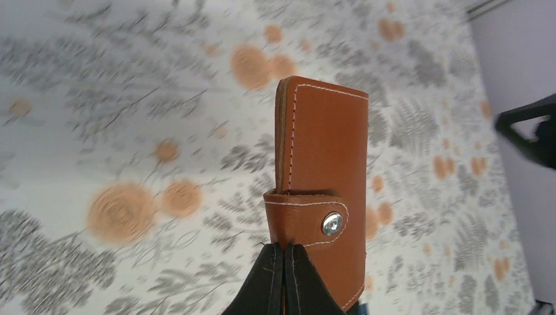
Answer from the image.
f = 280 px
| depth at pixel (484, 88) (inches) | 27.1 |
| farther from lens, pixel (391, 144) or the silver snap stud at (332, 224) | pixel (391, 144) |
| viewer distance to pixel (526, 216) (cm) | 65.5 |
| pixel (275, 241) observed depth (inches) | 3.8 |
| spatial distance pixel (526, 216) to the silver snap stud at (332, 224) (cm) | 78.9 |
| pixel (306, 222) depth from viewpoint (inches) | 3.9 |
